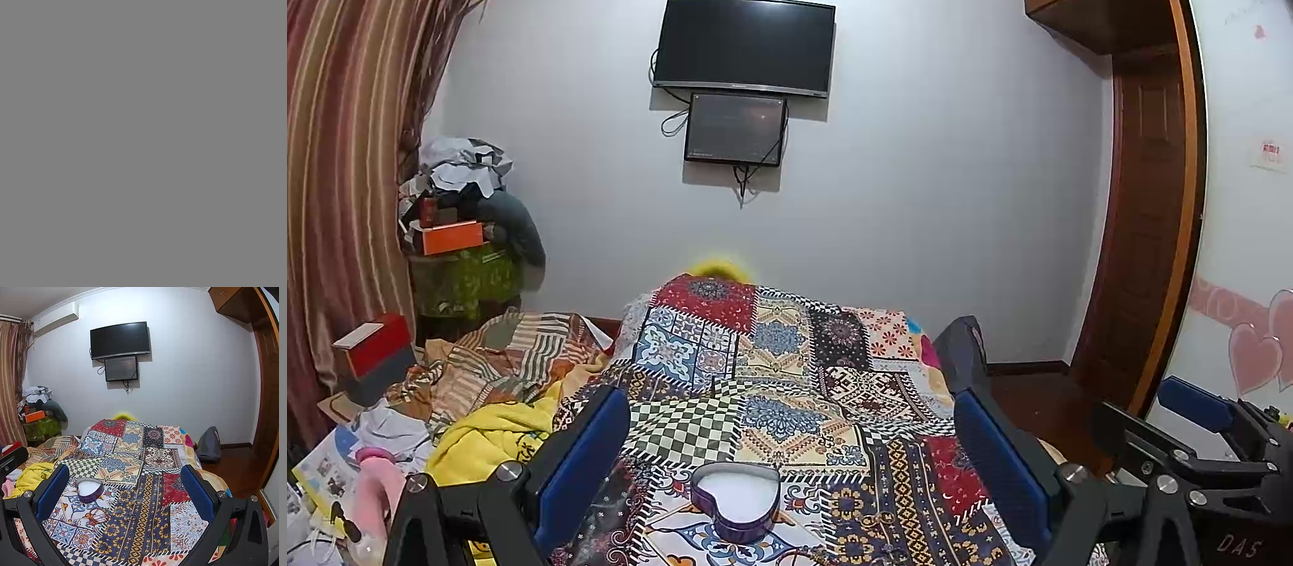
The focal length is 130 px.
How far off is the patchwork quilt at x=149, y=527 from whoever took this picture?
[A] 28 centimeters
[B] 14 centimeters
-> A
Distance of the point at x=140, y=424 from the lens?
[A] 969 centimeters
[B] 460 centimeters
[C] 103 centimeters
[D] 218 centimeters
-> C
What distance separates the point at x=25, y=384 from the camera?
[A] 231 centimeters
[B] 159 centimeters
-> B
